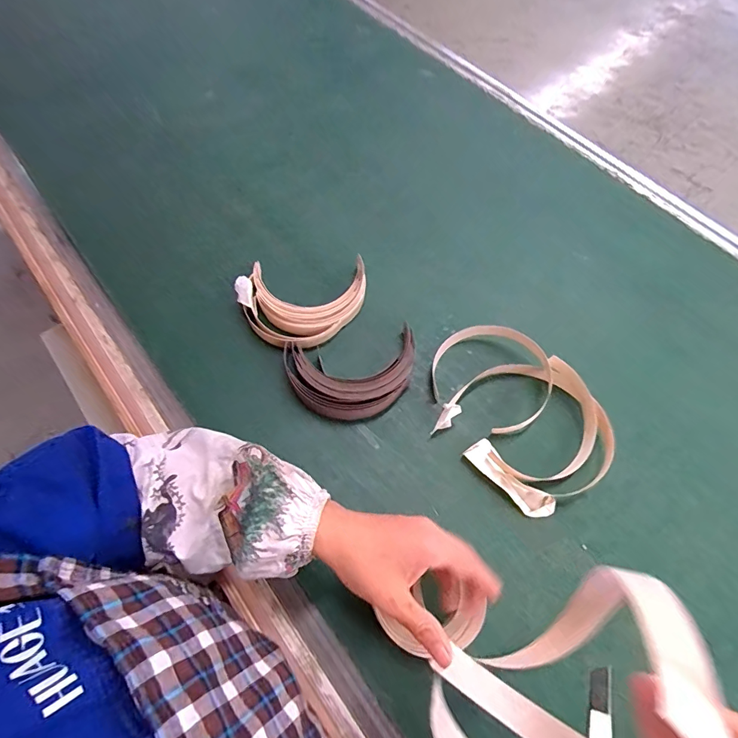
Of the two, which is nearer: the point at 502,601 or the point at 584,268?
the point at 502,601

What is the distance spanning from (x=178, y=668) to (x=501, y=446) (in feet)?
1.297

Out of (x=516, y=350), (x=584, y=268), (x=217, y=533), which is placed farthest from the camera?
(x=584, y=268)

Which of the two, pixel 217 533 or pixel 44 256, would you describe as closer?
pixel 217 533

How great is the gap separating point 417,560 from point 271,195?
24.30 inches

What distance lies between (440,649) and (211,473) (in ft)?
0.689

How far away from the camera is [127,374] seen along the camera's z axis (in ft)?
1.732

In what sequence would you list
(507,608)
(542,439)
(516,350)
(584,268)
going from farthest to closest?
(584,268), (516,350), (542,439), (507,608)

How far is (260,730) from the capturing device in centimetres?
22.3

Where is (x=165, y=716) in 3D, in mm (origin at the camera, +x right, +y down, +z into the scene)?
(-99, 169, 201)

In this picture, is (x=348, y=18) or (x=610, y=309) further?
(x=348, y=18)

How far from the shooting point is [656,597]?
0.727 feet

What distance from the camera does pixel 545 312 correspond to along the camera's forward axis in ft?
1.985

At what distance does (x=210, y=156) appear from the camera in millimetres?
871

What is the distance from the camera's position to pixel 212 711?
8.47 inches

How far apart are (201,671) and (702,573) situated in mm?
496

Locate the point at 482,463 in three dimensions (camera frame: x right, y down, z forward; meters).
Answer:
(0.132, 0.110, 0.481)

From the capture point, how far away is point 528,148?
2.499ft

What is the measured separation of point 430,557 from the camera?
0.300 metres

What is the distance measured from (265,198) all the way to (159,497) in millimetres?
537

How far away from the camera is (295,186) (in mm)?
711

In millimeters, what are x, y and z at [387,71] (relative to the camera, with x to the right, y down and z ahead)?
(39, -631, 878)

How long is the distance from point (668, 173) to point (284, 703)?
106.59 inches
